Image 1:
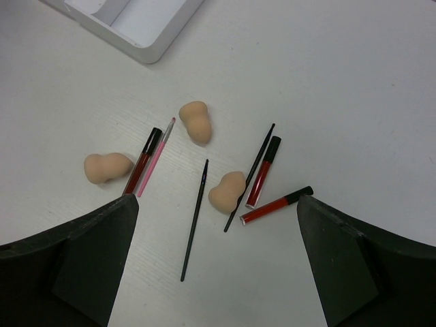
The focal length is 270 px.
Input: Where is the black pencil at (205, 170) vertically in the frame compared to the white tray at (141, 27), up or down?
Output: down
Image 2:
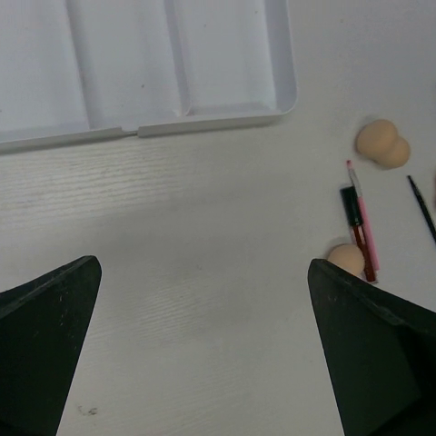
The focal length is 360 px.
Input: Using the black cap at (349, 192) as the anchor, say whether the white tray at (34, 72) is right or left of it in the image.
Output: left
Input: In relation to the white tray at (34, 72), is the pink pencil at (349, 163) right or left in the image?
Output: right
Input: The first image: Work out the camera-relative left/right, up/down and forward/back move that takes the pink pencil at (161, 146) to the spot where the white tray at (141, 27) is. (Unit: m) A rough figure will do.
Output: left by 0.04 meters, up by 0.18 meters, forward by 0.03 meters
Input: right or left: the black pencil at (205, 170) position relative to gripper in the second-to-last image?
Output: left
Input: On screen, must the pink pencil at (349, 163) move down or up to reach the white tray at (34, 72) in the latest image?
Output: up
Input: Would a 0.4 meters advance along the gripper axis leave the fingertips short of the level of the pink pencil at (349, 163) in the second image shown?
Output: no
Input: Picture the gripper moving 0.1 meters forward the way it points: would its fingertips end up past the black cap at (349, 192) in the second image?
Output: no
